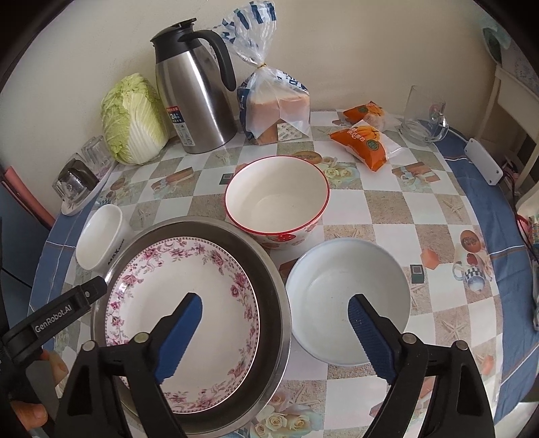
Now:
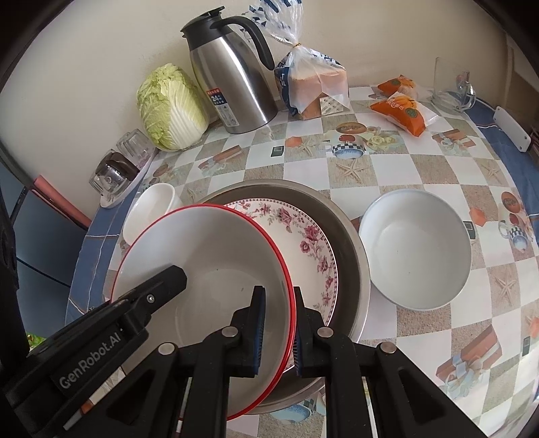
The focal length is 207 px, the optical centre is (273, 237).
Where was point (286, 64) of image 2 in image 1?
[248, 85]
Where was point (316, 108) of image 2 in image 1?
[273, 133]
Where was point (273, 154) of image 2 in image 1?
[222, 182]
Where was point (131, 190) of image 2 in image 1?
[89, 200]
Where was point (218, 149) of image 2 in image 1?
[172, 169]
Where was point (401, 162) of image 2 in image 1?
[352, 199]
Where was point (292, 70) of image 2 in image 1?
[253, 92]
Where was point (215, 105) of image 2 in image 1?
[173, 123]
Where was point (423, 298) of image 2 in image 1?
[355, 346]
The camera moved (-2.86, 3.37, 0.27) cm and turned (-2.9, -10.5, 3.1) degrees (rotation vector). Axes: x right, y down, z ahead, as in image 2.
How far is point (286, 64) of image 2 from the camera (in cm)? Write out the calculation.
In image 1: (248, 85)
Lens distortion: too large to triangulate
Depth by eye ≈ 25.8 cm
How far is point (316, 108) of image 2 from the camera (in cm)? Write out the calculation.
In image 1: (273, 133)
Lens distortion: too large to triangulate
Depth by eye ≈ 31.7 cm
